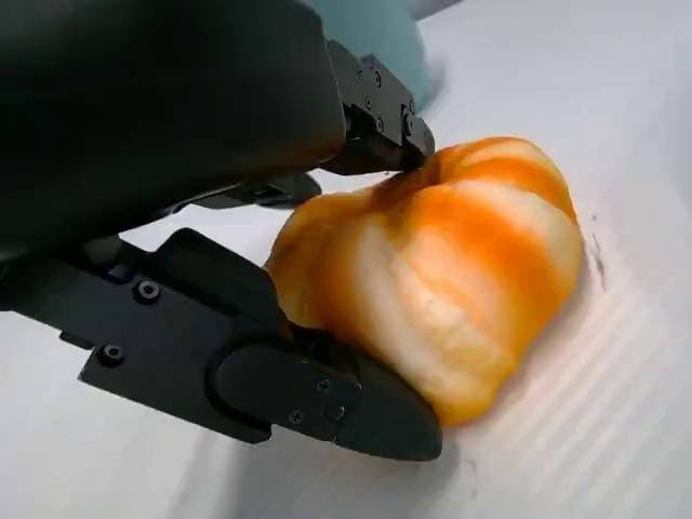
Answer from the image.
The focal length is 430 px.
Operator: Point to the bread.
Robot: [466, 270]
